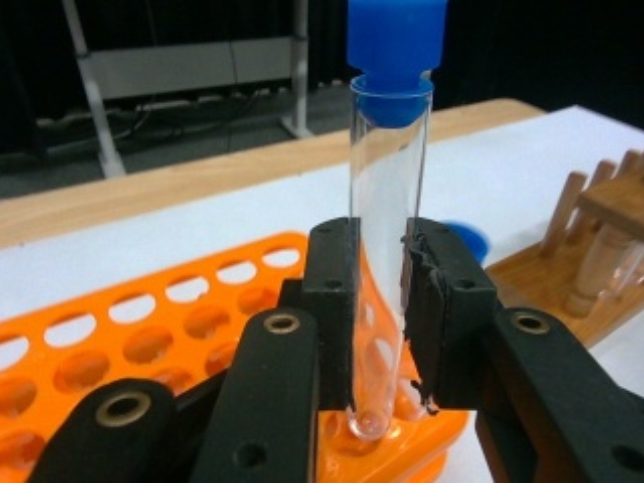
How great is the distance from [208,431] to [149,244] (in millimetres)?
254

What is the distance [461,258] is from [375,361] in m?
0.03

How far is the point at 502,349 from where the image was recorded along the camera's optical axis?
0.216ft

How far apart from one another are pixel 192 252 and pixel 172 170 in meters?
0.15

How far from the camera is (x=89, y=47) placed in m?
1.63

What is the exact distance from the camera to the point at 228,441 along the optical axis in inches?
1.96

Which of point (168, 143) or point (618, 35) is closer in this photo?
point (618, 35)

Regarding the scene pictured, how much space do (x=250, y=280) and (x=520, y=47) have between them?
4.010 ft

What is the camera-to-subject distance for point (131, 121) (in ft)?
6.19

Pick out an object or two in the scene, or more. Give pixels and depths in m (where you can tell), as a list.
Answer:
- glass test tube [385,202]
- orange rack [113,341]: 0.164 m

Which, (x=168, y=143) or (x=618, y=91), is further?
(x=168, y=143)

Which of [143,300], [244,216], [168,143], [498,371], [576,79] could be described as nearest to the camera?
[498,371]

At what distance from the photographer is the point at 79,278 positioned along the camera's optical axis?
257mm

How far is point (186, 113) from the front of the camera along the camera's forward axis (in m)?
2.03

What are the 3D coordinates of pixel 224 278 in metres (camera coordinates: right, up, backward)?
(-0.058, -0.022, -0.265)

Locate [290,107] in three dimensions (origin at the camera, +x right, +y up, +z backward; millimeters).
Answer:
(-151, 654, -2144)

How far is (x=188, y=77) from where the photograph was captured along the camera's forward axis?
5.255ft

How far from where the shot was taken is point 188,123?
1.95 m
